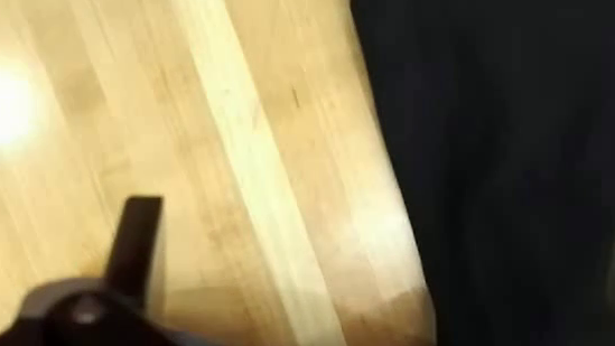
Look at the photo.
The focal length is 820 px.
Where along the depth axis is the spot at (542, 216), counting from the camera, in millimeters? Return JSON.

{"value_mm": 384}

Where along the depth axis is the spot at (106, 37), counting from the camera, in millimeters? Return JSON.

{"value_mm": 419}

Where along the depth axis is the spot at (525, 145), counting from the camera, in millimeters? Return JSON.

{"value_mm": 387}

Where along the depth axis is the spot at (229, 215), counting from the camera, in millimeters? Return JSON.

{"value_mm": 442}

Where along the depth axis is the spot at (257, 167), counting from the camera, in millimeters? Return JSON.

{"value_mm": 434}

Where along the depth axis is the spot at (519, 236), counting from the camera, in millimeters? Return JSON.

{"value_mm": 389}

